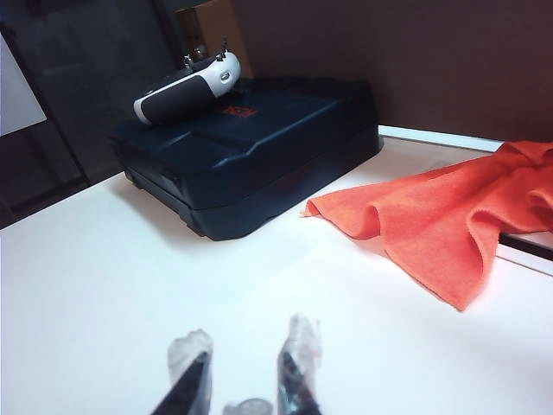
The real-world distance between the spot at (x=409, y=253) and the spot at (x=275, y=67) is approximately 0.44 metres.
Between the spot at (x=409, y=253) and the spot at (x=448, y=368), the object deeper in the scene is the spot at (x=409, y=253).
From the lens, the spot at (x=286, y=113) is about 0.47 metres away.
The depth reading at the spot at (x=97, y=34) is 2.39 metres.
